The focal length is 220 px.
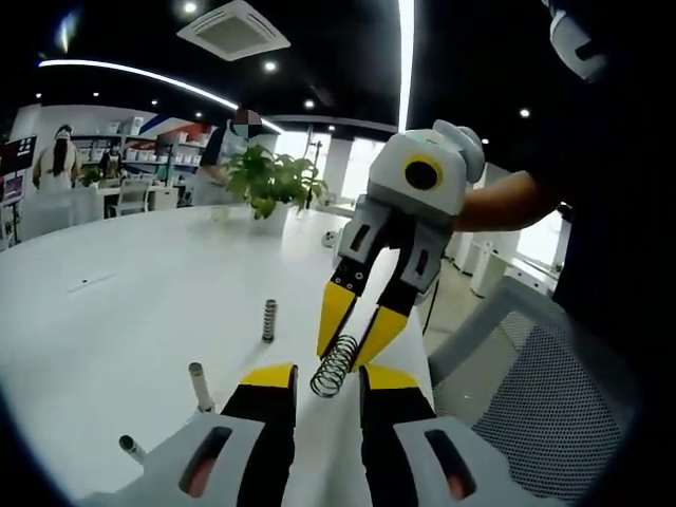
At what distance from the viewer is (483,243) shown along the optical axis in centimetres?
370.3

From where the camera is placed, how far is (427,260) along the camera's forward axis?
0.156 m

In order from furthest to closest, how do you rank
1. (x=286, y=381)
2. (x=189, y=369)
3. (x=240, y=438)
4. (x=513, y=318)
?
(x=513, y=318) → (x=189, y=369) → (x=286, y=381) → (x=240, y=438)

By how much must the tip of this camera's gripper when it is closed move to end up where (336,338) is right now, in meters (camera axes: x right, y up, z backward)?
(-0.002, 0.011, -0.020)

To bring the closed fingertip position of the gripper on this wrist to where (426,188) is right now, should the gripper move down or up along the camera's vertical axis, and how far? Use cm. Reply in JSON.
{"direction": "up", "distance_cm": 11.0}

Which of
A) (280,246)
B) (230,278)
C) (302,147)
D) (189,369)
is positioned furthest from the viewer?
(302,147)

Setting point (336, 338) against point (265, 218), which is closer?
point (336, 338)

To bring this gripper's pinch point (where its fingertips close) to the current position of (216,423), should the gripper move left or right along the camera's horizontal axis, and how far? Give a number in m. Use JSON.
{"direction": "left", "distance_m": 0.040}

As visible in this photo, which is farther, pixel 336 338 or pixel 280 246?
pixel 280 246

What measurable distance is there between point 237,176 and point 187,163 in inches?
184.30

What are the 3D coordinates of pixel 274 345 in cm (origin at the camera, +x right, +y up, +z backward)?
(-7.4, -10.4, -25.8)

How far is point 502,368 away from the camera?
195 mm

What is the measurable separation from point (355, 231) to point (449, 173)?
8.1 centimetres

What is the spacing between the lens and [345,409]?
186mm

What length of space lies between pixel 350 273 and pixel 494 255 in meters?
3.764

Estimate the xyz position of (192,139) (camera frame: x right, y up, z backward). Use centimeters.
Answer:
(-332.2, 289.7, -392.4)

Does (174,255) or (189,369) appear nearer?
(189,369)

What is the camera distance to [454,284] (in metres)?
3.483

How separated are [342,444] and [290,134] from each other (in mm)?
6052

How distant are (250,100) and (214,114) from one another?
1120 mm

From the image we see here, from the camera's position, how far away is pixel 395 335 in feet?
0.433

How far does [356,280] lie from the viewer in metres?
0.149

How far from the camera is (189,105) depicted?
341.5 centimetres

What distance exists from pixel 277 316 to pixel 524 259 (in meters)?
4.725

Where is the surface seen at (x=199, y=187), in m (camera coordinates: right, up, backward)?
(-0.943, 0.527, -1.304)

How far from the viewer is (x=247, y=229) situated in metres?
0.810

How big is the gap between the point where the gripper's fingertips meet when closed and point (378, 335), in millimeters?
32
